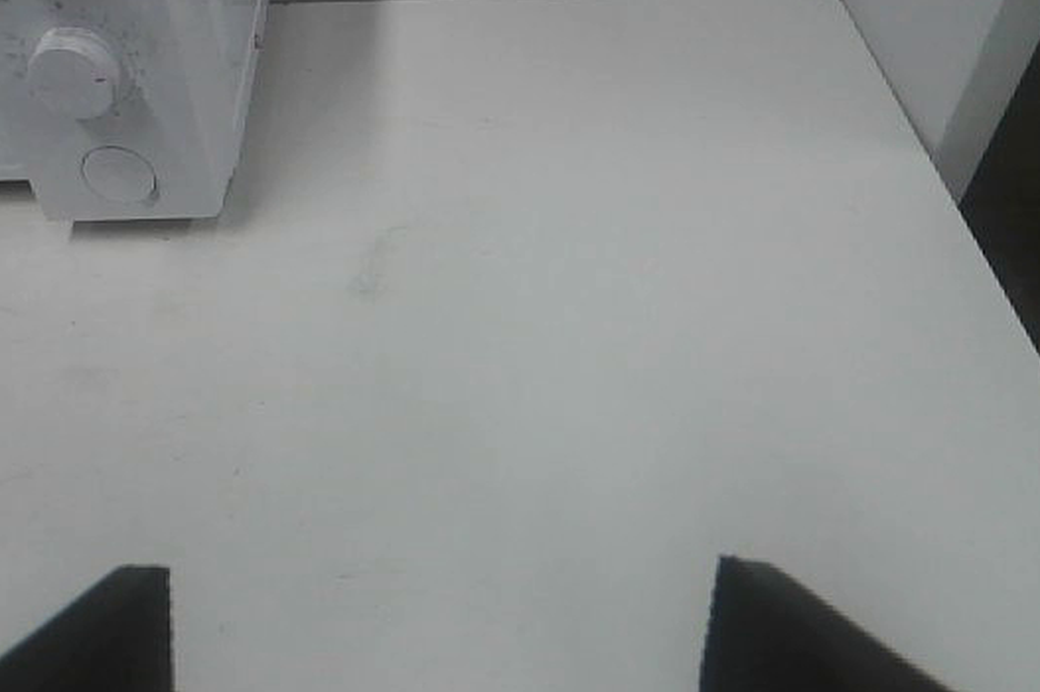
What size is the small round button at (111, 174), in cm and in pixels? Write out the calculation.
Real size: about 3.5 cm
Edge pixels: (83, 174), (154, 174)
Apparent size = 154 - 83 = 71 px
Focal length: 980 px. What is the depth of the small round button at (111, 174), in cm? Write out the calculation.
Depth = focal length * real size / apparent size = 980 * 3.5 / 71 = 48.3 cm
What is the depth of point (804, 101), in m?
0.601
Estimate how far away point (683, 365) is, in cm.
46.6
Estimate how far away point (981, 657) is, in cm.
36.9
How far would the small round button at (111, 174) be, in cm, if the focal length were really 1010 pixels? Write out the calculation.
Depth = focal length * real size / apparent size = 1010 * 3.5 / 71 = 49.8 cm
